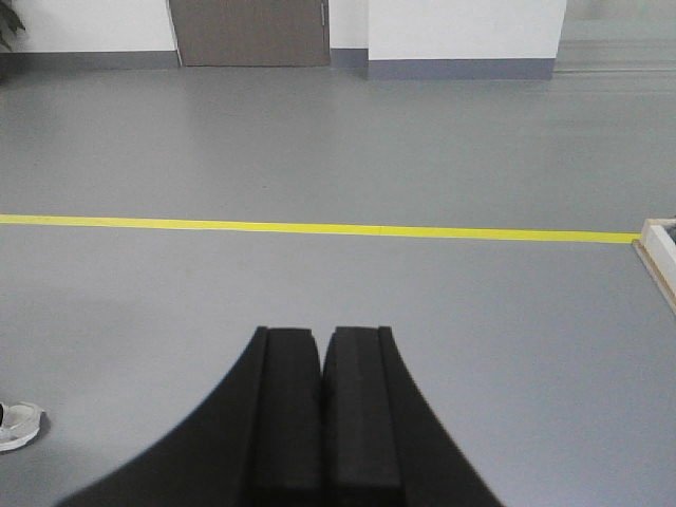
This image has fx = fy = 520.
Distance of point (x=152, y=221) from camera < 1 m?
Answer:
nope
Camera distance of point (x=622, y=481) in metres?
Answer:
about 0.97 m
How far into the scene is point (x=264, y=480), counting from the camera in metres?
Answer:
about 0.09 m
Hey, which is nearer the camera, point (x=368, y=216) or point (x=339, y=39)?
Answer:
point (x=368, y=216)
How far off is point (x=271, y=29) from whoever took this picture in metres?
Answer:
about 2.99 m
Find the distance between point (x=474, y=129) and the camera. In metres, please.
Answer:
about 2.24 m
How far is it from point (x=271, y=29) over to point (x=368, y=216) in metres?
Answer:
about 1.73 m
